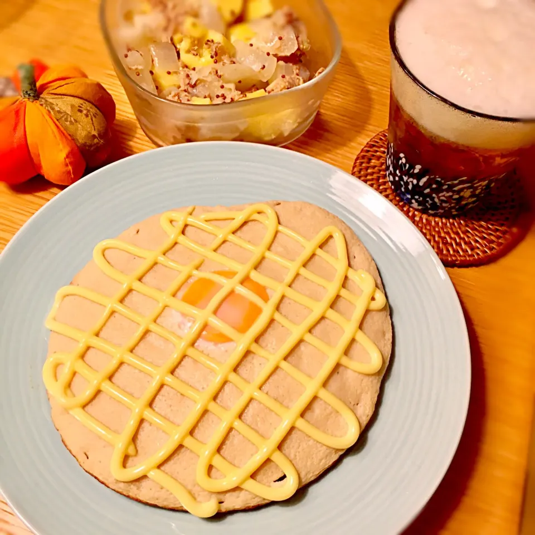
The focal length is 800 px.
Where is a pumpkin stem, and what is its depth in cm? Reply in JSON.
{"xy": [28, 82], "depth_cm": 46.5}
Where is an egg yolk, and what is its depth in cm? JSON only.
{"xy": [228, 308], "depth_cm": 41.0}
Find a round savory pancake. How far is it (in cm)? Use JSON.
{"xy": [221, 351], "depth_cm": 40.0}
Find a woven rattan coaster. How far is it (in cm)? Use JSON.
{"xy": [456, 230], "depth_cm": 48.1}
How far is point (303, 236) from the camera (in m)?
0.438
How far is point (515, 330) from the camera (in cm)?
45.4
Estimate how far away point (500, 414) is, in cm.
42.8
